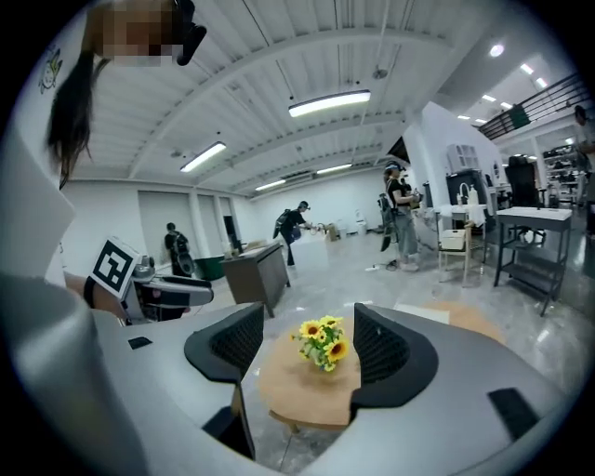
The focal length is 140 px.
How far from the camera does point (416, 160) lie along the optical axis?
2388mm

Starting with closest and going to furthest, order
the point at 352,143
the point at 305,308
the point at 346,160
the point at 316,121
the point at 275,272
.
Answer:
the point at 305,308
the point at 275,272
the point at 316,121
the point at 352,143
the point at 346,160

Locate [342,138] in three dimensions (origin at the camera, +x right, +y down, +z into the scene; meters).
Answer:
(0.952, -2.511, 3.088)

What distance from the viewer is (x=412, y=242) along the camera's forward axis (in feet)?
5.508

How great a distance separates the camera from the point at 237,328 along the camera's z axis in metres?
0.063

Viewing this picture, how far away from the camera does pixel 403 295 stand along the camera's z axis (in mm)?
1285

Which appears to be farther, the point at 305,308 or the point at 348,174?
the point at 348,174

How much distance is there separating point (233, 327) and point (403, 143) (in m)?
4.774

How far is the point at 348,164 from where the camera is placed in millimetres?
4250

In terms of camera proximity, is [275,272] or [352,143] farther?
[352,143]

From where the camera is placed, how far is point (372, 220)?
468.8 cm

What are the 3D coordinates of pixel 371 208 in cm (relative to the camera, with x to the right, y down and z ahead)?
(231.7, -100.6, 460.1)

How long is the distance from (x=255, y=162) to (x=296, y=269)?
9.878 ft

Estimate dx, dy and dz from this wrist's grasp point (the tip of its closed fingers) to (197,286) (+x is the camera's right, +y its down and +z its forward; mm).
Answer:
(-155, 22, 68)

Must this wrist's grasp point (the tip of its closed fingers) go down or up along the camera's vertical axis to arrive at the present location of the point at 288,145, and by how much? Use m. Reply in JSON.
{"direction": "up", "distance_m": 2.096}

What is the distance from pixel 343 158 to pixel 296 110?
9.225 ft

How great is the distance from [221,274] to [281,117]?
3.802 meters

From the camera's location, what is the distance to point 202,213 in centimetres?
371.9

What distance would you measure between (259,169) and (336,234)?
11.001 feet

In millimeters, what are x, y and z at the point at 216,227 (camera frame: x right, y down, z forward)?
(-2934, -333, 4170)

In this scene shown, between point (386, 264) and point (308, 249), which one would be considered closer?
point (386, 264)

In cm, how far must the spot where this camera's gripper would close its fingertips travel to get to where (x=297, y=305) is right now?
171.4

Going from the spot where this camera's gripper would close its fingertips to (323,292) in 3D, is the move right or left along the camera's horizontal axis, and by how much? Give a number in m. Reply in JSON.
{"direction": "right", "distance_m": 0.249}

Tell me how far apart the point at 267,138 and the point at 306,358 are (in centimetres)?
342.8

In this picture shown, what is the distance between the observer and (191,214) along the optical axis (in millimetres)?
3366

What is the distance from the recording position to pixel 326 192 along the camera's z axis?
4728 millimetres

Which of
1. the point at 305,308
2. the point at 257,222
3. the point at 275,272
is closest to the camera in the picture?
the point at 305,308
